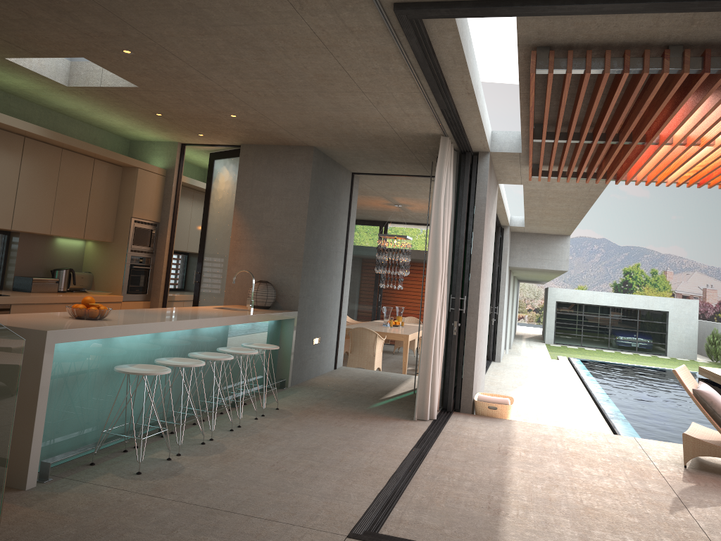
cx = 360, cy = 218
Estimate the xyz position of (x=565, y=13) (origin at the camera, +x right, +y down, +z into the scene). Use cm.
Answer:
(112, -112, 341)

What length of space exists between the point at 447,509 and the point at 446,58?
9.79 feet

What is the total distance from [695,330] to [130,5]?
31.2m

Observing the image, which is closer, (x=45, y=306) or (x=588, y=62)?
(x=588, y=62)

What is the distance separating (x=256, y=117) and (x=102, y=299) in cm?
282

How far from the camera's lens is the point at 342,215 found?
9.11 meters

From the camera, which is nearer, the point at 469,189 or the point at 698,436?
the point at 698,436

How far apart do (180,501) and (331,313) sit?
5.35m

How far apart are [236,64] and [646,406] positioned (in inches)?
359

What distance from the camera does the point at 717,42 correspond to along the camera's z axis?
12.2 feet

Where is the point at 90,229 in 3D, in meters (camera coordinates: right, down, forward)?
(-3.15, 0.13, 7.25)

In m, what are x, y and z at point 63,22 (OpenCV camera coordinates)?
(-2.07, -1.37, 4.33)

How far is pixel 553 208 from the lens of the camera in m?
11.3

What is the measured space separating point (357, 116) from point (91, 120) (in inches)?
136

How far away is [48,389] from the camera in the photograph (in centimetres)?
366

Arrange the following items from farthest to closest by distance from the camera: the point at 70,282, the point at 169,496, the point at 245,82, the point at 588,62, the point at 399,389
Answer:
the point at 399,389, the point at 70,282, the point at 245,82, the point at 588,62, the point at 169,496

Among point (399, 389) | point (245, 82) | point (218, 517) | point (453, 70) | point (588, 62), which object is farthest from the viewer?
point (399, 389)

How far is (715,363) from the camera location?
28.0m

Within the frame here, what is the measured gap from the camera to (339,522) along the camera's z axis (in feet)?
11.4

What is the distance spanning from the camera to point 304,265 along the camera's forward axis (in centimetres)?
770

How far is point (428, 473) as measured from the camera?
461 cm

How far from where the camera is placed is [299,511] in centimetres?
359

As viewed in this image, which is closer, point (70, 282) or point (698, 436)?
point (698, 436)
